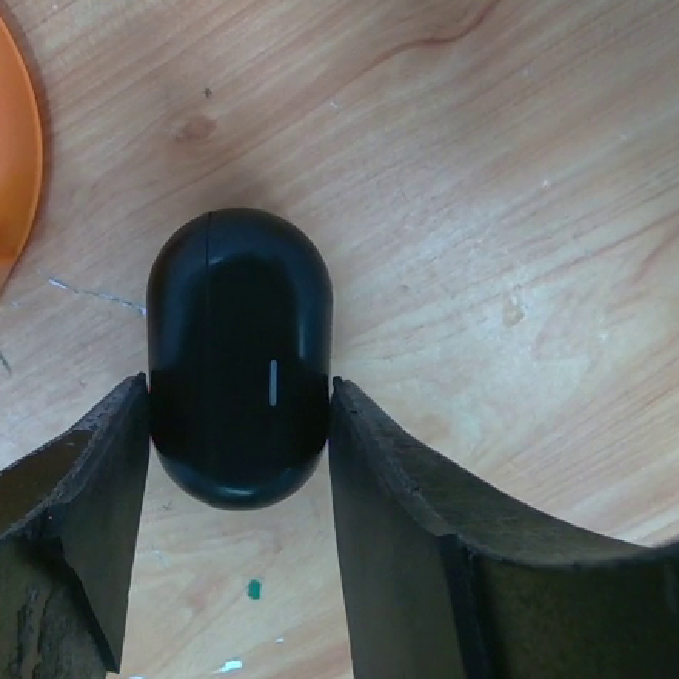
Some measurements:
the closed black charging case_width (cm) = 4
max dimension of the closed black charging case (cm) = 6
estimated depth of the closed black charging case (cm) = 13
